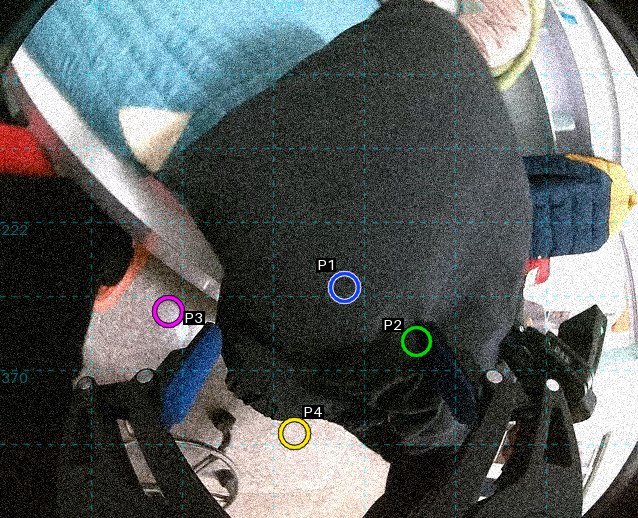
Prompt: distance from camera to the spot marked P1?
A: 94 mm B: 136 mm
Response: A

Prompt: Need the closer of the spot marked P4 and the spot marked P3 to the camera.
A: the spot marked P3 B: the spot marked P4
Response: A

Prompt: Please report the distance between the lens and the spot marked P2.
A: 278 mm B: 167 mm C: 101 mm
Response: C

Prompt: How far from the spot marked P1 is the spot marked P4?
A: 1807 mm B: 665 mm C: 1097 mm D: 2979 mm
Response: B

